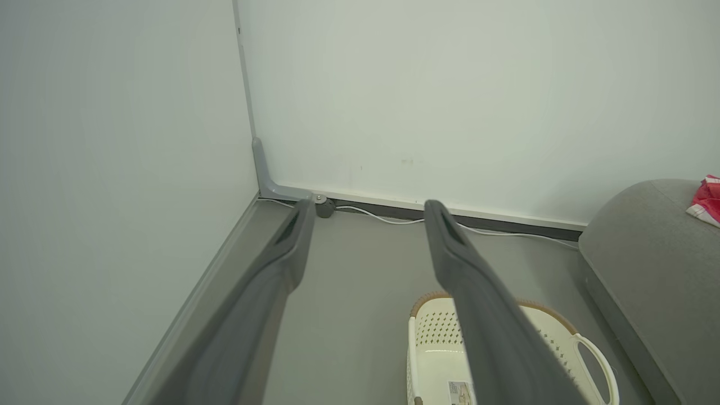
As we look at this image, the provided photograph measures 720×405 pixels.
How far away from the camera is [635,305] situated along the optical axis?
1.508 feet

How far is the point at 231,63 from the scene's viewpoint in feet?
1.748

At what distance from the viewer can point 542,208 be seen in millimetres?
744

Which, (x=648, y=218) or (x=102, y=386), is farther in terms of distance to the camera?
(x=648, y=218)

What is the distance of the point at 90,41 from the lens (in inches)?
10.18

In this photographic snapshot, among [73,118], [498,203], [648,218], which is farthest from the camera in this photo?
[498,203]

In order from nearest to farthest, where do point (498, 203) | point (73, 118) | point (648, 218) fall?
point (73, 118), point (648, 218), point (498, 203)

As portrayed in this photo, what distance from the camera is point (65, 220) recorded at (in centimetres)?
25.2

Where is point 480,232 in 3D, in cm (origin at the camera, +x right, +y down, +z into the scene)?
(34.4, 10.7, 76.8)

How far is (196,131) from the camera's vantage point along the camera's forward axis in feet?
1.476

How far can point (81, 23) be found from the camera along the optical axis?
0.247m

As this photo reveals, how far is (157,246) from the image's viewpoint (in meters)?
0.383

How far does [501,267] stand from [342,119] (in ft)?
1.745

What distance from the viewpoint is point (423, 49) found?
554mm

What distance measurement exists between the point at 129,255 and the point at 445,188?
0.664 metres

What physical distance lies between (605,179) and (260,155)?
880 millimetres

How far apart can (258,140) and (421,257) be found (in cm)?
49.3

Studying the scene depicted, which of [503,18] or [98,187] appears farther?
[503,18]

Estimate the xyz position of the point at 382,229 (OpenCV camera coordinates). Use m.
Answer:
(0.064, 0.095, 0.751)

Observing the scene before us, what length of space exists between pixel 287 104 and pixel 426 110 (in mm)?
320

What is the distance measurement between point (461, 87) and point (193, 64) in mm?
512

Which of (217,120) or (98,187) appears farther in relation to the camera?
(217,120)

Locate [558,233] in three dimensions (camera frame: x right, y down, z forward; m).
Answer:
(0.567, 0.110, 0.763)
